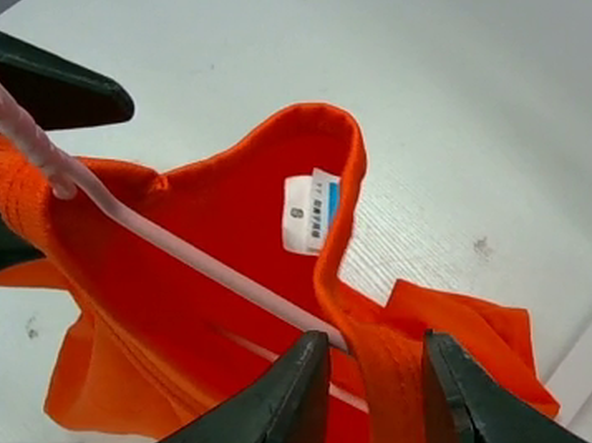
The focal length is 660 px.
How far forward until the jaws are level with the bright orange short-sleeved cloth t-shirt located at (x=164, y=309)? Measure in meters. -> 0.019 metres.
For alignment with the bright orange short-sleeved cloth t-shirt, would you move the gripper left or right? -> Left.
left or right of the gripper, the small white label? -> Left.
Tell me whether the jaws would still fall short of the small white label once pushed 0.035 metres along their axis. Answer yes or no. -> Yes.
